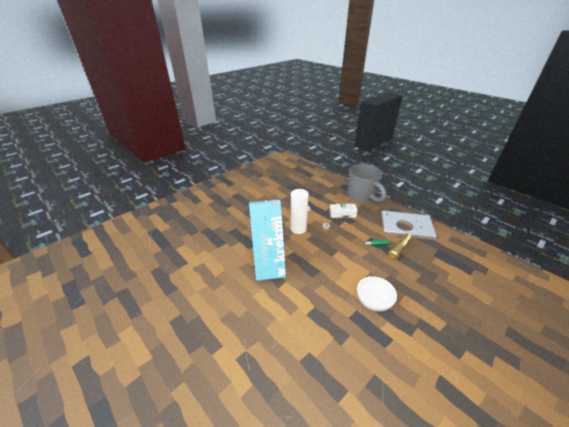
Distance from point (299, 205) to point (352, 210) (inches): 5.4in
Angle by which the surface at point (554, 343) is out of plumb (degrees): 90 degrees
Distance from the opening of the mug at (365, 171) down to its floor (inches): 2.4in
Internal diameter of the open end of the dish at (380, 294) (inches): 2.2in
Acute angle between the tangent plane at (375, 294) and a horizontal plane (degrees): 0 degrees
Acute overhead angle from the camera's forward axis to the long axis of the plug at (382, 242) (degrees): 90 degrees
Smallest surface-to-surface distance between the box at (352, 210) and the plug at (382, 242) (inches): 3.2in
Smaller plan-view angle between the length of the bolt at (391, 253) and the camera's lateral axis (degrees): 49 degrees
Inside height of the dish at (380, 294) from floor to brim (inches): 0.6in
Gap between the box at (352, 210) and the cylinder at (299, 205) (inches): 2.5in
